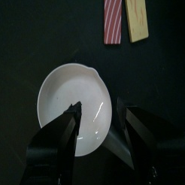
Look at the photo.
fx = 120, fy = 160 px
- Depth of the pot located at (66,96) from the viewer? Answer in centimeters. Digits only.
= 20.1
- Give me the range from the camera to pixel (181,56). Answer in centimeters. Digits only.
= 18.6
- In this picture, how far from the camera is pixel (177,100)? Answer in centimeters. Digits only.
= 19.8
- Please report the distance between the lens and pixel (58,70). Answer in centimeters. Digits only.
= 18.2
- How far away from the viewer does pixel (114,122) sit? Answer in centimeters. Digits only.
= 20.8
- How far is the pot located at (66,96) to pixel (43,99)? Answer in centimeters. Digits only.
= 3.6
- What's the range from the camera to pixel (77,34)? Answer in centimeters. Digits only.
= 18.4
